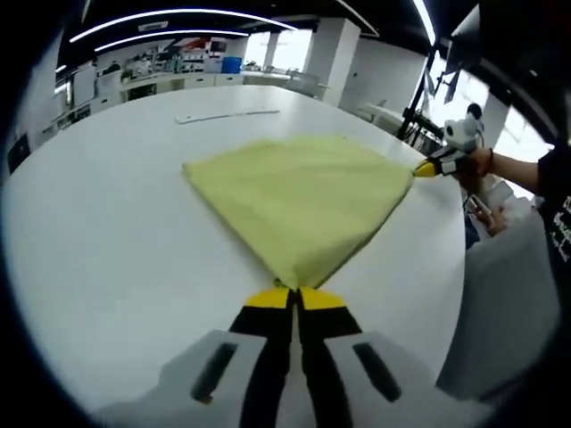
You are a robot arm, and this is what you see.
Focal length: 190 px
depth of the thin pale strip at pixel (x=227, y=114)
(in metres) approx. 0.416 m
How far is it from the spot at pixel (x=373, y=217) over to the pale yellow cloth at pixel (x=299, y=191)? (in metres) approx. 0.097 m
How far would I have to move to get from the spot at pixel (x=422, y=305) to the thin pale strip at pixel (x=227, y=114) in a straight line? (in metres) approx. 0.529 m
distance the spot at pixel (x=232, y=161) and the spot at pixel (x=384, y=307)
(in metres) approx. 0.247 m
What distance is the spot at pixel (x=376, y=96) from the camera at? (in metres) approx. 3.768 m
Determine the additional camera distance of the spot at pixel (x=232, y=161) over the spot at pixel (x=384, y=307). (in metres) approx. 0.109 m
